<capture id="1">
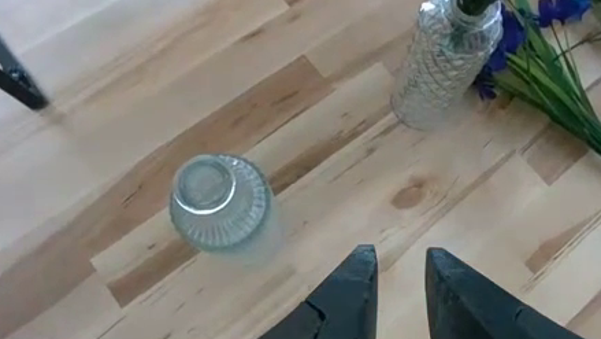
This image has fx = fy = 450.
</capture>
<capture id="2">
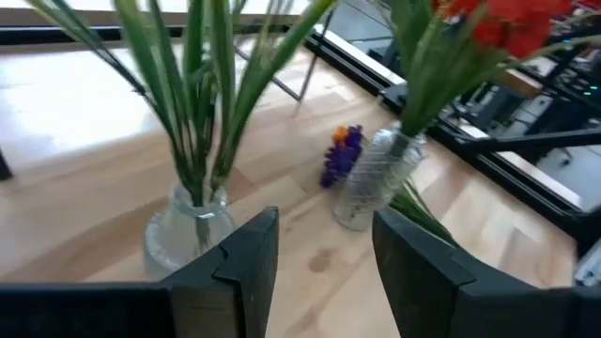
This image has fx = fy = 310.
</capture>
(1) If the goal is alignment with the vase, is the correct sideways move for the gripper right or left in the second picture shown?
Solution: left
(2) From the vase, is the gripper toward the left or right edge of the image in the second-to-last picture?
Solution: left
